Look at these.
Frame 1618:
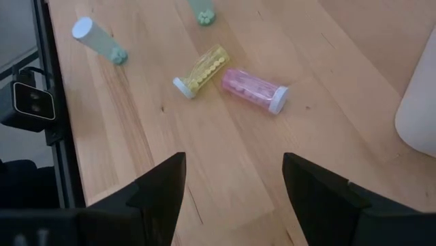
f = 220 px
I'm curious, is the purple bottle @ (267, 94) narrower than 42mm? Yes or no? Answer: Yes.
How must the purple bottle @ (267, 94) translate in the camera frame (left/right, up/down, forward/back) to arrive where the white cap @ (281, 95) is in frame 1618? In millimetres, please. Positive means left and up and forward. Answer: [-11, -1, -7]
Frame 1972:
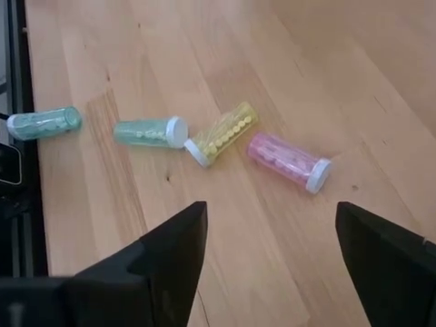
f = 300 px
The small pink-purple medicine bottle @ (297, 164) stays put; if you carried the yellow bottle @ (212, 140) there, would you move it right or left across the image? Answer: right
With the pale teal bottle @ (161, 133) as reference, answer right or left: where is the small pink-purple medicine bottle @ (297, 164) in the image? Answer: right
